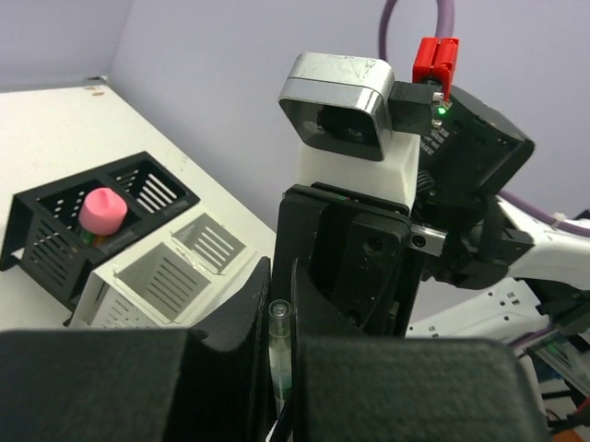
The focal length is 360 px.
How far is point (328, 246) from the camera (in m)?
0.17
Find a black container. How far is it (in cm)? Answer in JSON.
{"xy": [41, 225], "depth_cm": 36.7}
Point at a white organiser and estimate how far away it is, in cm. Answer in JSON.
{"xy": [182, 271], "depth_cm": 42.6}
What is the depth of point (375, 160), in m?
0.16
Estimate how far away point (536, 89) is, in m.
0.55
